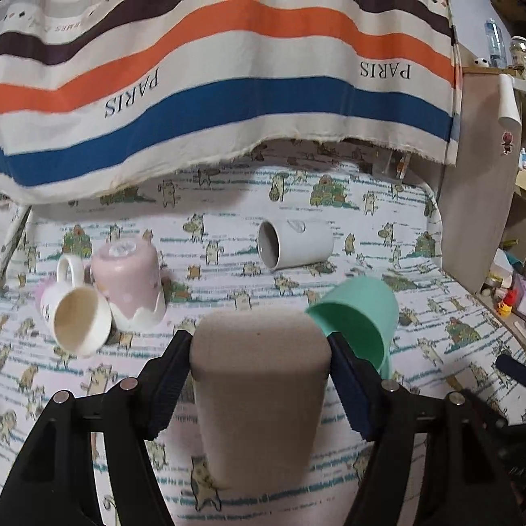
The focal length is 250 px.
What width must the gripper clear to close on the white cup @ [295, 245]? That'd be about 0.078 metres.
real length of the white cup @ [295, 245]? I'd put the white cup @ [295, 245] at 0.136 metres.
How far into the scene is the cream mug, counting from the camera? The depth is 0.237 metres.
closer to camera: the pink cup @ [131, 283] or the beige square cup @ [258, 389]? The beige square cup is closest.
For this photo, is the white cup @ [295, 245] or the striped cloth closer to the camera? The striped cloth is the nearer one.
